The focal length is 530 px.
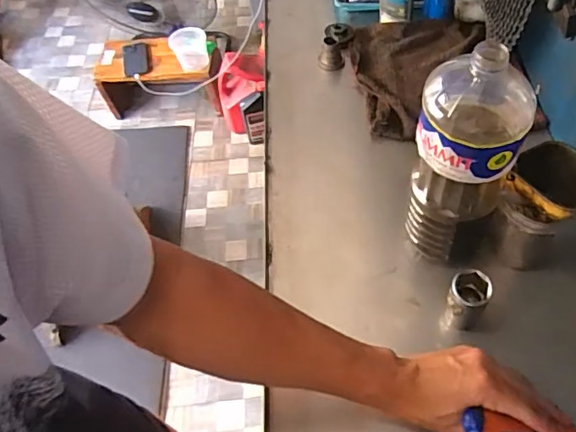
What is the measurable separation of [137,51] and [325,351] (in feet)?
5.686

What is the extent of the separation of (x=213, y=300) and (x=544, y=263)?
16.31 inches

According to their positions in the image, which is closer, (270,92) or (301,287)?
(301,287)

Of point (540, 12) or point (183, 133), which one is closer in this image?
point (540, 12)

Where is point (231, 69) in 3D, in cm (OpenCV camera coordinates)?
(-18.5, -49.0, 176.0)

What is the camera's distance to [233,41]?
232.5 cm

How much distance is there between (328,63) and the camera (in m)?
0.865

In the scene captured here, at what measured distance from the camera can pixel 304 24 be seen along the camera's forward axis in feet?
3.086

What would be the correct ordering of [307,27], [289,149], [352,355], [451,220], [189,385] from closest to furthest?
[352,355]
[451,220]
[289,149]
[307,27]
[189,385]

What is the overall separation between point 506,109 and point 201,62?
155.5cm

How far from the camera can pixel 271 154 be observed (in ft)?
2.513

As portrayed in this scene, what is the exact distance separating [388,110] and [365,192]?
5.67 inches

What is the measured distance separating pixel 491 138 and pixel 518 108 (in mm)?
80

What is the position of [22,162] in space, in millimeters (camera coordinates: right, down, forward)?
(-120, -26, 261)

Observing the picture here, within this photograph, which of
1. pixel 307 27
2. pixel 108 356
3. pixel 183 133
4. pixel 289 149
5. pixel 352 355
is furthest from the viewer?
pixel 183 133

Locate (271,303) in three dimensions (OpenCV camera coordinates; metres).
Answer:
(-0.012, 0.076, 0.489)

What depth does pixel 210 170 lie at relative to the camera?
6.386 feet

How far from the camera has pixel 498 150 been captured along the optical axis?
17.58 inches

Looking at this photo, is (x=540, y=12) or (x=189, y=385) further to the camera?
(x=189, y=385)

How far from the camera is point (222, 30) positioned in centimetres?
238.8

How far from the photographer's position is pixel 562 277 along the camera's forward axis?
62.0 cm

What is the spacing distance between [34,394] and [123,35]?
2.100 m

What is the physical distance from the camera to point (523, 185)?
52.6 centimetres
